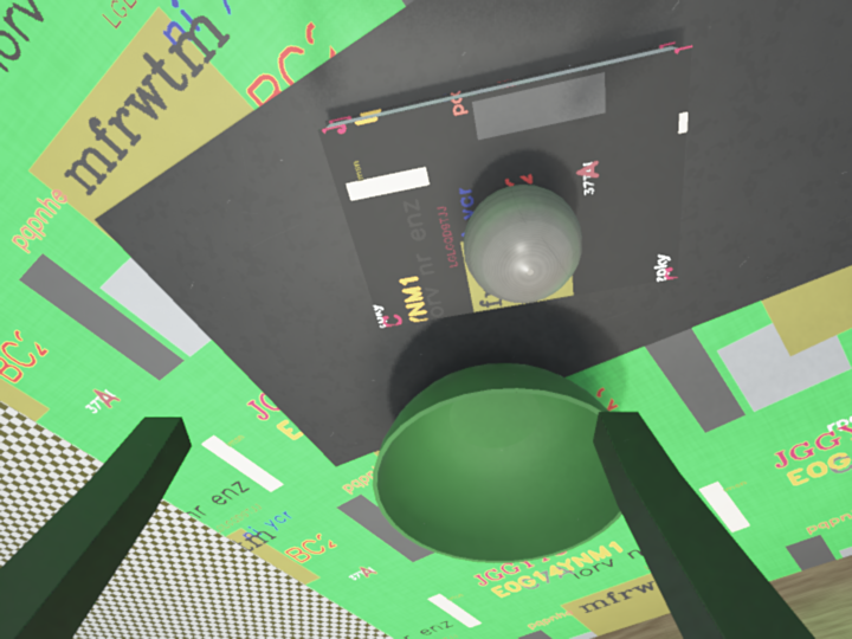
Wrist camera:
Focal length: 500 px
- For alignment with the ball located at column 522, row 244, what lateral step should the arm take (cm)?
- Right: 5.0 cm.
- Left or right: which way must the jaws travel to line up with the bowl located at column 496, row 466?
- Right.
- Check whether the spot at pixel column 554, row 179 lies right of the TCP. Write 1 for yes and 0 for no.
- 1
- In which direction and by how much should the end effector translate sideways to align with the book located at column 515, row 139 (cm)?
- Right: 5.2 cm.
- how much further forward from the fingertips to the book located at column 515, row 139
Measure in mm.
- 159 mm.
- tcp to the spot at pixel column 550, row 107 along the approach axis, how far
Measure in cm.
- 15.8 cm.
